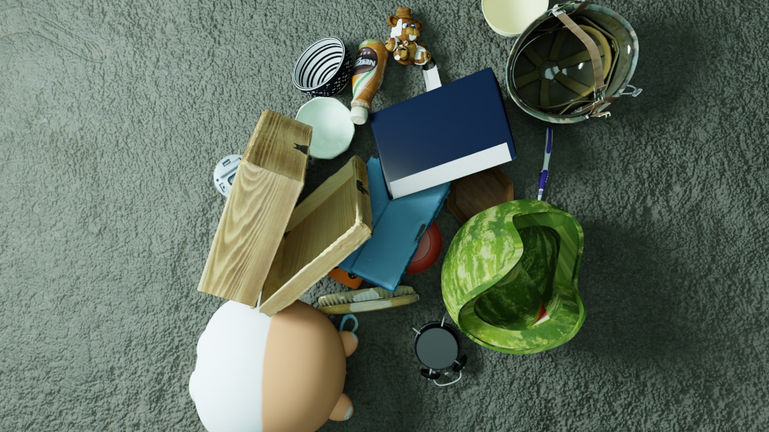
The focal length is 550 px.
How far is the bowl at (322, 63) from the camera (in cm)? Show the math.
Edge pixels: (293, 67), (352, 67)
Actual size across the view: about 11.3 cm
Size in pixels = 352 - 293 = 59 px
Distance = focal length * actual size / size in pixels = 550 * 11.3 / 59 = 105.3 cm
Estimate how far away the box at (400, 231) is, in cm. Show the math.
Edge pixels: (378, 158), (340, 268)
Actual size across the view: about 21.0 cm
Size in pixels = sqrt((378 - 340)^2 + (268 - 158)^2) = 116 px
Distance = focal length * actual size / size in pixels = 550 * 21.0 / 116 = 99.6 cm
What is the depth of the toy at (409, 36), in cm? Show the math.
Edge pixels: (407, 7), (407, 65)
Actual size across the view: about 11.0 cm
Size in pixels = 65 - 7 = 58 px
Distance = focal length * actual size / size in pixels = 550 * 11.0 / 58 = 104.3 cm
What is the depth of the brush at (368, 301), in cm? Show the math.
Edge pixels: (317, 307), (417, 293)
Actual size across the view: about 19.1 cm
Size in pixels = sqrt((417 - 317)^2 + (307 - 293)^2) = 101 px
Distance = focal length * actual size / size in pixels = 550 * 19.1 / 101 = 104.0 cm
